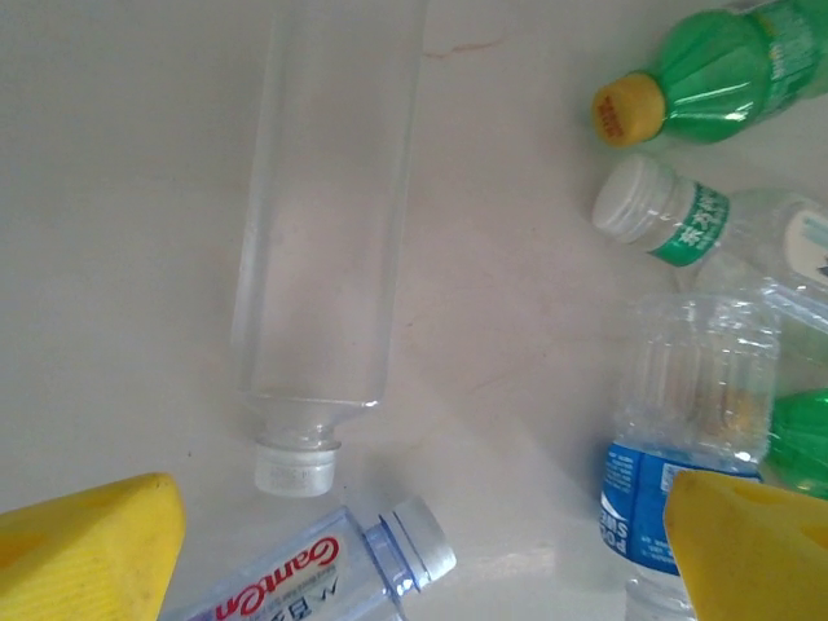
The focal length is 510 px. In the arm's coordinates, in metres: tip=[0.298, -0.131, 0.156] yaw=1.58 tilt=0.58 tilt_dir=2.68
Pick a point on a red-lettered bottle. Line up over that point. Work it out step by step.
Red-lettered bottle: pixel (304, 569)
Going straight down, the gripper lands at: (341, 414)
Offset right in the picture ~ -0.015 m
Offset up in the picture ~ -0.053 m
Picture right, in the arm's axes = (cos(yaw), sin(yaw)) = (cos(1.58), sin(1.58)) = (-0.009, 1.000)
Picture up, in the arm's axes = (-sin(yaw), cos(yaw)) = (-1.000, -0.009)
Move = offset right * picture right + offset up * picture up = -0.015 * (-0.009, 1.000) + (-0.053) * (-1.000, -0.009) = (0.053, -0.015) m
New position = tip + move = (0.298, -0.131) + (0.053, -0.015) = (0.351, -0.146) m
Length of the move = sqrt(0.053**2 + (-0.015)**2) = 0.055 m
Lined up before moving (within 0.02 m)? 0.055 >= 0.02, so no
